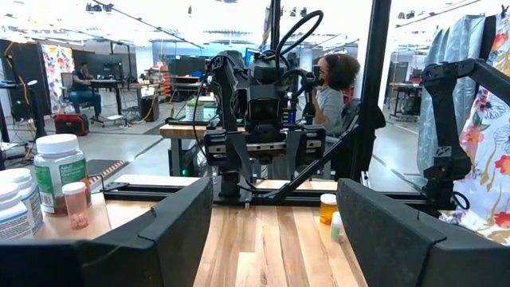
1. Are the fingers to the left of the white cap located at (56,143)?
no
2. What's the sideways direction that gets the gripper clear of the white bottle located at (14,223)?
right
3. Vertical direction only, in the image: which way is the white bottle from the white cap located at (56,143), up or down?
down
